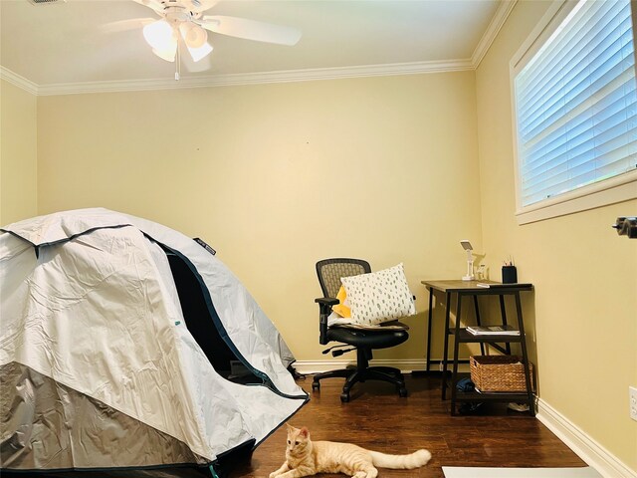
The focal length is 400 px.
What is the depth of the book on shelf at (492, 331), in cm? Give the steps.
Edge pixels: (466, 330), (519, 331)
Real size ≈ 30.7 cm
Size in pixels = √((519 - 466)² + (331 - 330)²) = 53 px
Depth = focal length × real size / size in pixels = 400 × 30.7 / 53 = 231.7 cm
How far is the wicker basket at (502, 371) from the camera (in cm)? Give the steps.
Edge pixels: (470, 373), (533, 374)
Real size ≈ 36.0 cm
Size in pixels = √((533 - 470)² + (374 - 373)²) = 63 px
Depth = focal length × real size / size in pixels = 400 × 36.0 / 63 = 228.6 cm
